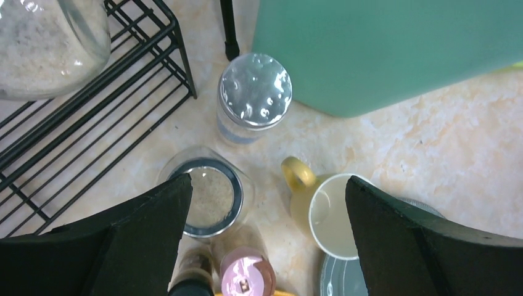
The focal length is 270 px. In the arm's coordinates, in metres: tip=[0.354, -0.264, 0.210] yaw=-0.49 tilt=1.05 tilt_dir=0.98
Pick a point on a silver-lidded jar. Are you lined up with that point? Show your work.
Silver-lidded jar: pixel (255, 86)
Going straight down, the gripper lands at: (238, 188)
Offset right in the image ≈ -0.002 m
Offset up in the image ≈ 0.072 m
Image right, in the arm's axes = (cos(yaw), sin(yaw)) = (cos(-0.49), sin(-0.49)) = (0.882, -0.471)
Image up, in the arm's axes = (-sin(yaw), cos(yaw)) = (0.471, 0.882)
Move = offset right × image right + offset up × image up = -0.002 × (0.882, -0.471) + 0.072 × (0.471, 0.882) = (0.032, 0.064) m
Goal = tip + move = (0.354, -0.264) + (0.032, 0.064) = (0.386, -0.200) m
Length of the move = √(0.032² + 0.064²) = 0.072 m
Lined up (within 0.02 m)? 0.072 ≥ 0.02, so no
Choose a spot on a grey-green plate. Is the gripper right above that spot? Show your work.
Grey-green plate: pixel (342, 282)
Going straight down, the gripper lands at: (238, 188)
Offset right in the image ≈ 0.134 m
Offset up in the image ≈ -0.117 m
Image right, in the arm's axes = (cos(yaw), sin(yaw)) = (cos(-0.49), sin(-0.49)) = (0.882, -0.471)
Image up, in the arm's axes = (-sin(yaw), cos(yaw)) = (0.471, 0.882)
Move = offset right × image right + offset up × image up = 0.134 × (0.882, -0.471) + (-0.117) × (0.471, 0.882) = (0.063, -0.166) m
Goal = tip + move = (0.354, -0.264) + (0.063, -0.166) = (0.417, -0.430) m
Length of the move = √(0.063² + (-0.166)²) = 0.178 m
Lined up (within 0.02 m)? 0.178 ≥ 0.02, so no
